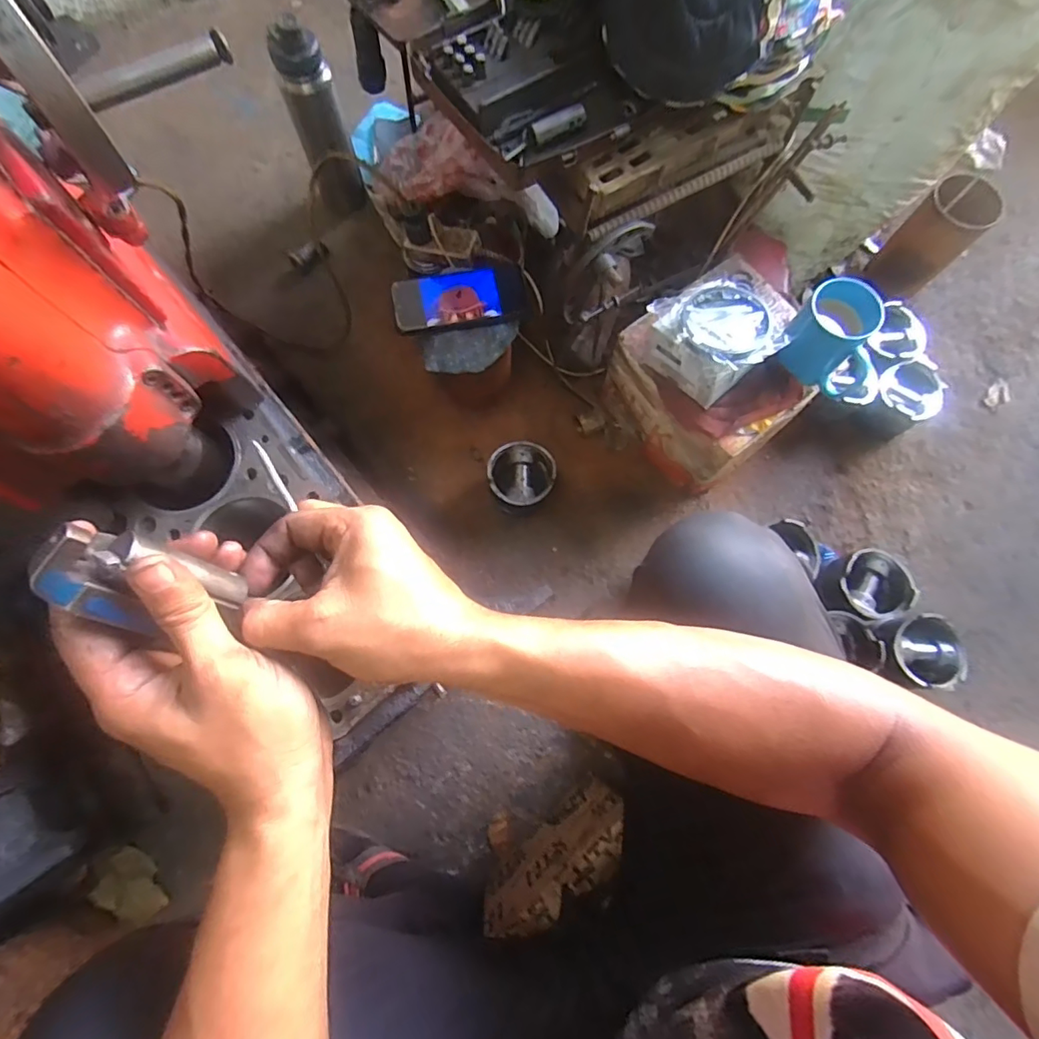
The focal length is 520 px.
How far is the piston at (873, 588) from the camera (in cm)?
72.9
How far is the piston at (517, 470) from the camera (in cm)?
76.1
